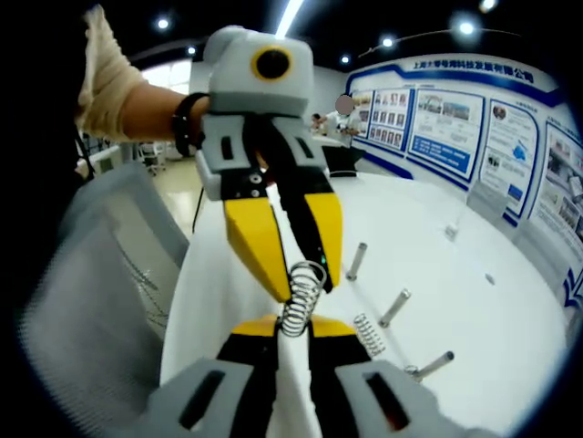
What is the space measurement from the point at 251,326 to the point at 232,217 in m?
0.058

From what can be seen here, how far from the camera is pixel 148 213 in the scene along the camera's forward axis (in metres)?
0.219

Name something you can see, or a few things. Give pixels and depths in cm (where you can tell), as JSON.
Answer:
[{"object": "pins", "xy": [393, 307], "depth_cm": 17.3}, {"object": "table", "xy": [455, 302]}]

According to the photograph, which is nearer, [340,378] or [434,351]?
[340,378]

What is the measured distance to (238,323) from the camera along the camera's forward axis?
18.0cm

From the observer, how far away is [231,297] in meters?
0.207

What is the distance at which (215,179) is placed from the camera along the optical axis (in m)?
0.088

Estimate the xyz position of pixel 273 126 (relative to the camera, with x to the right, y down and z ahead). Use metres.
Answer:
(-0.015, -0.070, 0.122)

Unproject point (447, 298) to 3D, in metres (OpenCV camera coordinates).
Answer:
(0.246, 0.117, 0.219)

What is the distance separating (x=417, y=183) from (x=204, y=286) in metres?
1.046

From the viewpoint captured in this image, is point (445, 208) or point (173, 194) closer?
point (445, 208)

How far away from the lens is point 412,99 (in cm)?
200.3

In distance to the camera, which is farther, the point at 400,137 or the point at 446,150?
the point at 400,137

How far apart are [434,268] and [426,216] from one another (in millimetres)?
273

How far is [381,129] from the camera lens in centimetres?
288.4

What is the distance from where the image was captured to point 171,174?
3.051 m

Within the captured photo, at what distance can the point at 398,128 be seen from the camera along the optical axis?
2.458 meters

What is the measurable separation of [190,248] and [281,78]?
0.267 metres
